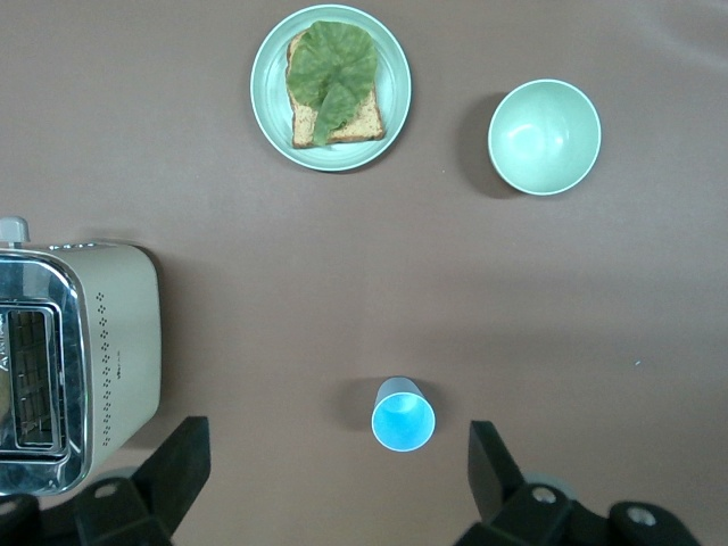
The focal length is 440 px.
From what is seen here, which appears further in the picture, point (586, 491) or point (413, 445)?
point (586, 491)

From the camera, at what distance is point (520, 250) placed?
59.4 cm

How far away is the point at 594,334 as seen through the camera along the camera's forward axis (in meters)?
0.609

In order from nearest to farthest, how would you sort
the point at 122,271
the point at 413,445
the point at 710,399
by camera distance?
the point at 122,271, the point at 413,445, the point at 710,399

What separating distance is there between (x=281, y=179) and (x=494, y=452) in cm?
51.0

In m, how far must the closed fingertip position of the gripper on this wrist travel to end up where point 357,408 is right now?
0.472

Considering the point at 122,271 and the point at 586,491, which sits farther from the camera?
the point at 586,491

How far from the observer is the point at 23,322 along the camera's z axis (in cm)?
44.2

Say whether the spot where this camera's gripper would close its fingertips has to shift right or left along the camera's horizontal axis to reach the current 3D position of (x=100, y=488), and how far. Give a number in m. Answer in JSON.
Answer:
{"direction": "left", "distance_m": 0.054}

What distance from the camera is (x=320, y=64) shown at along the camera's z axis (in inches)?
20.82

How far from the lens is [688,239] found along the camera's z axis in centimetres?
59.4

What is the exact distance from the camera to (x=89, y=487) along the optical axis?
10.6cm

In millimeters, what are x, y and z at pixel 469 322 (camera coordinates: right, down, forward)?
(140, 61, 606)

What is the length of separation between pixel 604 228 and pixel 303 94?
43.2 cm

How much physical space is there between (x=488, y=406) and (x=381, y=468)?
0.176 m

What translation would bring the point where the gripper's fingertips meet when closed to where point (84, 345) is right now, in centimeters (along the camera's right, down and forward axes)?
(-26.7, 0.4, 26.4)

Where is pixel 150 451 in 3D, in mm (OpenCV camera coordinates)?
(-310, 248, 625)

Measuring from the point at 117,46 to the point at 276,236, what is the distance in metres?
0.313

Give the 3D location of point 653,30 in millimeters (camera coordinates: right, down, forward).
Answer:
(366, -318, 560)

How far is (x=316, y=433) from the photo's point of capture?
0.624 metres

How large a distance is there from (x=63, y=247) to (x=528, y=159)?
1.839 feet

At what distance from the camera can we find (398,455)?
0.629 metres

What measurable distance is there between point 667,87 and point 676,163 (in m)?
0.099

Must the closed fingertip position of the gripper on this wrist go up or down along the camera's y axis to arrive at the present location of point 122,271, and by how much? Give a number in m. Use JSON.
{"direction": "up", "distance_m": 0.070}

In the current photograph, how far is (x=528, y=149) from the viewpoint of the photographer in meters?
0.564

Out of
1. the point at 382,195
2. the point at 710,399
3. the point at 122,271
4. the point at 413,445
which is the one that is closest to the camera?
the point at 122,271

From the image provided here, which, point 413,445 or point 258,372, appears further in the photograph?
point 258,372
